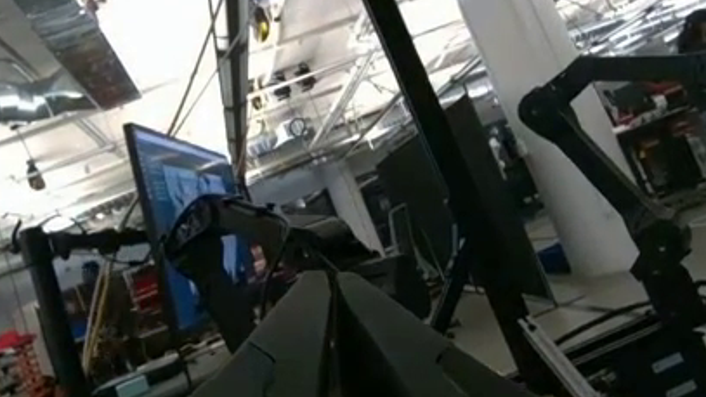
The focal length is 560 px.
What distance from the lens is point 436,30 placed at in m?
4.133

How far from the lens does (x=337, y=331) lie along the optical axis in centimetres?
9.1

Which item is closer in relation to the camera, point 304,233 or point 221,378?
point 221,378

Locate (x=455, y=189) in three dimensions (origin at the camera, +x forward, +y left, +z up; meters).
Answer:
(0.802, -0.138, 0.012)

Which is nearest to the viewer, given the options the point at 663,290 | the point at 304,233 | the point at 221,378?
the point at 221,378

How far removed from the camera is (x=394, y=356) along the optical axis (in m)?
0.072

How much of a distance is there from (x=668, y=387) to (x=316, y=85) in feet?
12.609

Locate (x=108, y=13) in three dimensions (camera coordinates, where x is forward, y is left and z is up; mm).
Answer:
(2655, 1215, 926)

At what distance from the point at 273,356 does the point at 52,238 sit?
3.342ft

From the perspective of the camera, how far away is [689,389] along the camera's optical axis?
0.847 meters

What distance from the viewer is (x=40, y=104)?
285.3 centimetres

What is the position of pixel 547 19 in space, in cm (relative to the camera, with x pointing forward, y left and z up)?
(344.8, -112.3, 104.9)

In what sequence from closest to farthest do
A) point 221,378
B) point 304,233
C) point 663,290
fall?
point 221,378 → point 304,233 → point 663,290

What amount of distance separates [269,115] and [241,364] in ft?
14.496

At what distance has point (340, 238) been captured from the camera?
61.5 centimetres

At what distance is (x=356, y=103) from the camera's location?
14.757 feet

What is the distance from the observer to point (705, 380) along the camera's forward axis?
857 millimetres

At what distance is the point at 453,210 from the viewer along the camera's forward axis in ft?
2.646

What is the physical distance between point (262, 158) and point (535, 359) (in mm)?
3777

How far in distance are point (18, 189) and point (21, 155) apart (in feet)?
0.879

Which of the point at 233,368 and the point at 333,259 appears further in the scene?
the point at 333,259

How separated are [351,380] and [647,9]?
4733 millimetres

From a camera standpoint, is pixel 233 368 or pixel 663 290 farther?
pixel 663 290
